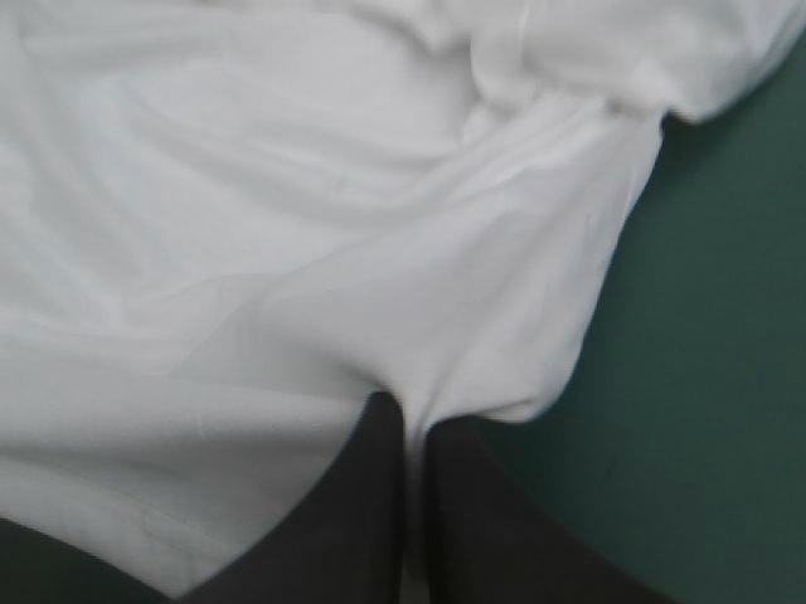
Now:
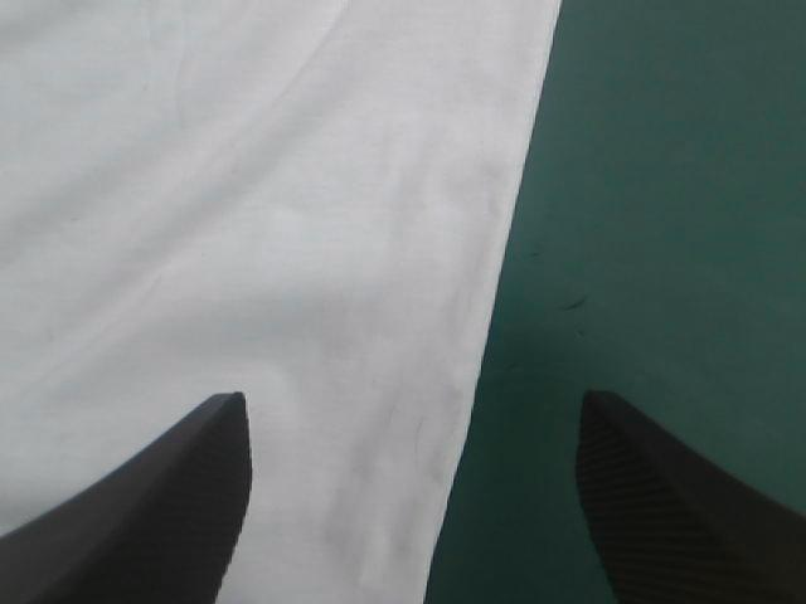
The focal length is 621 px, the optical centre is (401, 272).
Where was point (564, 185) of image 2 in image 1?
out of view
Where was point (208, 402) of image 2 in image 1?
on the gripper
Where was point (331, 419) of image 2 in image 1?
out of view
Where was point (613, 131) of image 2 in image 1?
out of view
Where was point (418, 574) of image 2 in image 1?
out of view
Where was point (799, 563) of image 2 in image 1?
on the gripper
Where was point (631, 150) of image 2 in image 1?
out of view
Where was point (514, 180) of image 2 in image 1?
out of view
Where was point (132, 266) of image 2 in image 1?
out of view
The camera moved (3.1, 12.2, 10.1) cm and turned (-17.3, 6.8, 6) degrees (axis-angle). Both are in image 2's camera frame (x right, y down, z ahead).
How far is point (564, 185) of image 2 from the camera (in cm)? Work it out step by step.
Match in image 1: out of view, so can't triangulate
Depth by eye ≈ 22.7 cm
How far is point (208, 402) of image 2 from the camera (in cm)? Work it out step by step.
Match in image 1: it moves with the camera, so can't triangulate
Depth by eye ≈ 11.4 cm
